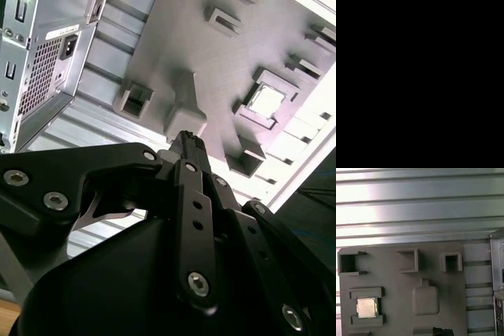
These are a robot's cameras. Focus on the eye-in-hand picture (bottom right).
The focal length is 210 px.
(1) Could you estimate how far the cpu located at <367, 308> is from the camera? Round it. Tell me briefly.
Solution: 36cm.
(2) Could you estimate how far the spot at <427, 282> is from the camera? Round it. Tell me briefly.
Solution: 33cm.
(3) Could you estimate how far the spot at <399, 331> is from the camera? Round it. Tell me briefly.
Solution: 37cm.
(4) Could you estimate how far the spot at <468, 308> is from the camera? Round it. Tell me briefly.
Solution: 37cm.
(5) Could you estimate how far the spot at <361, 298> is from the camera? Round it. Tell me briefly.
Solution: 36cm.
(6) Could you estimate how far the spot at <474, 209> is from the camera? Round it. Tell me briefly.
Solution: 38cm.
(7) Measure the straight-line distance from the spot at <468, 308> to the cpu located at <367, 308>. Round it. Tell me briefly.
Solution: Around 18cm.
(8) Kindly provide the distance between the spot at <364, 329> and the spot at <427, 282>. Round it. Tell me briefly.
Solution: Estimated: 14cm.
